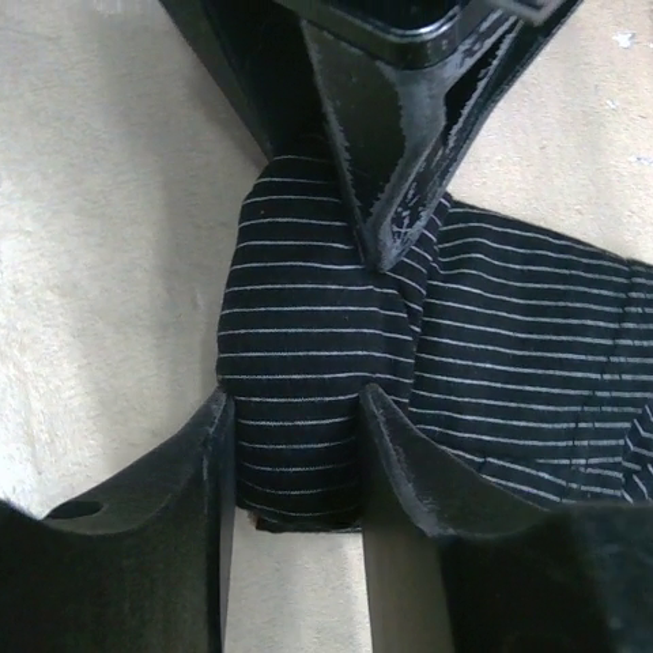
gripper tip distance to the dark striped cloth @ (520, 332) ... 6.9 centimetres
